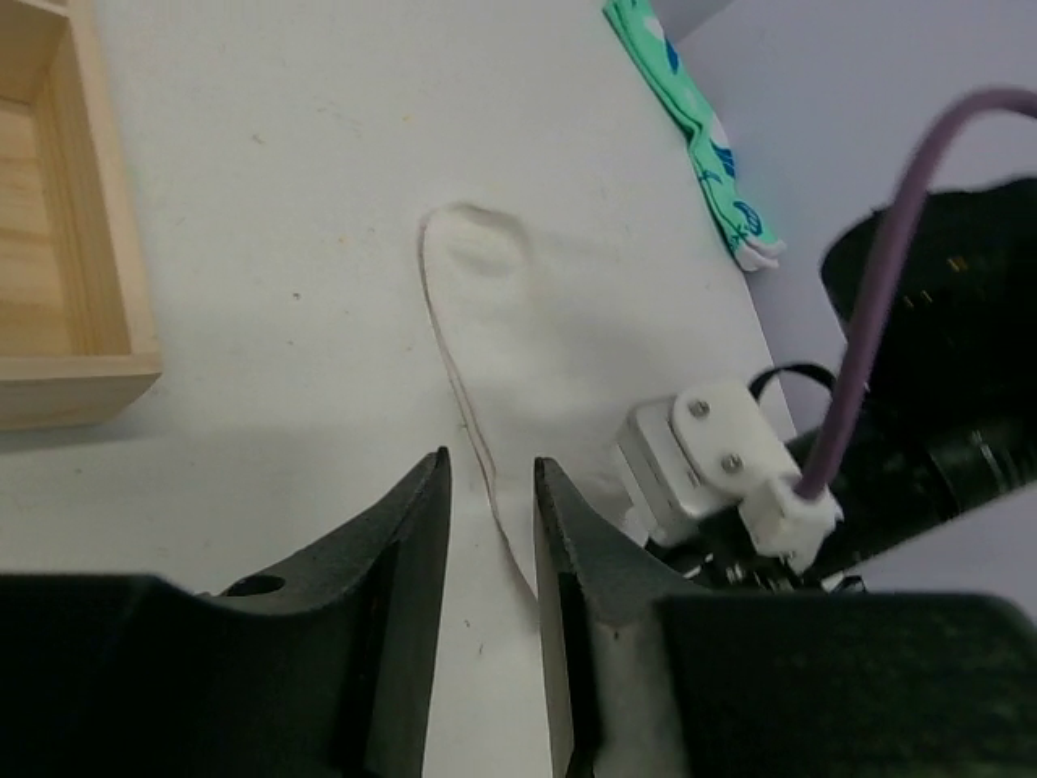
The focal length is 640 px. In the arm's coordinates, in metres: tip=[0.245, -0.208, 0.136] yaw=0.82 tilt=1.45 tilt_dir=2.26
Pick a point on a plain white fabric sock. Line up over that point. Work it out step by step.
Plain white fabric sock: at (559, 331)
Going straight down, the gripper lands at: (239, 557)
Gap right in the image ~ 0.175 m
Gap up in the image ~ 0.184 m
Image right, in the arm's axes = (cos(yaw), sin(yaw)) = (cos(0.82), sin(0.82)) = (0.682, 0.731)
Image up, in the arm's axes = (-sin(yaw), cos(yaw)) = (-0.731, 0.682)
Move = gap right * image right + gap up * image up = 0.175 * (0.682, 0.731) + 0.184 * (-0.731, 0.682) = (-0.015, 0.253) m
Target = tip + move = (0.245, -0.208) + (-0.015, 0.253) = (0.230, 0.045) m
Length of the move = sqrt((-0.015)**2 + 0.253**2) = 0.253 m
Lined up before moving (within 0.02 m)? 0.253 >= 0.02, so no
